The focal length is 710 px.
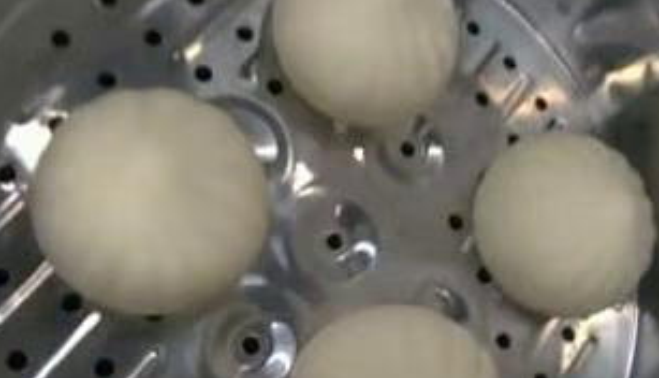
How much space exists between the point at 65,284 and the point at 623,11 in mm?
227

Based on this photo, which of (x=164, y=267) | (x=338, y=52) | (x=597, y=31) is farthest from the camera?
(x=597, y=31)

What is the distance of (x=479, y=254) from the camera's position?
0.919ft

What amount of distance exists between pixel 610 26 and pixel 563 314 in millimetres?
116

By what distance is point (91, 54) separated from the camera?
0.27m

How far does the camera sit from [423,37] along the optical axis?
0.864ft

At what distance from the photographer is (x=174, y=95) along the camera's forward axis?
23.6cm

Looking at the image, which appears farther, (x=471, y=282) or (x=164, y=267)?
(x=471, y=282)

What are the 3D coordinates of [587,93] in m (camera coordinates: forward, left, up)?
(0.300, -0.109, 0.040)

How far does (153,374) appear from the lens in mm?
240

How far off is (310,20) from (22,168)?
0.11m

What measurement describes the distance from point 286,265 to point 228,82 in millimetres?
74

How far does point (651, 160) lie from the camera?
0.27 meters

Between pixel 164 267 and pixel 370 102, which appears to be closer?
pixel 164 267

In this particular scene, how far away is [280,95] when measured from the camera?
28.5cm

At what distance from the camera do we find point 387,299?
0.874 feet

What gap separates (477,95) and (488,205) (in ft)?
0.22

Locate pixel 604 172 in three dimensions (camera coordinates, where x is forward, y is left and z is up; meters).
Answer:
(0.248, -0.098, 0.006)

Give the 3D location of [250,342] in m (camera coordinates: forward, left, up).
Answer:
(0.257, 0.028, -0.056)

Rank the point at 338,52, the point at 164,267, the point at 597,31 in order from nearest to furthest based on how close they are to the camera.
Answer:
the point at 164,267, the point at 338,52, the point at 597,31

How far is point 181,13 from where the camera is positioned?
0.28m

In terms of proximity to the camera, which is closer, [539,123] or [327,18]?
[327,18]

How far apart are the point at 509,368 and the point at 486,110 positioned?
0.11 metres
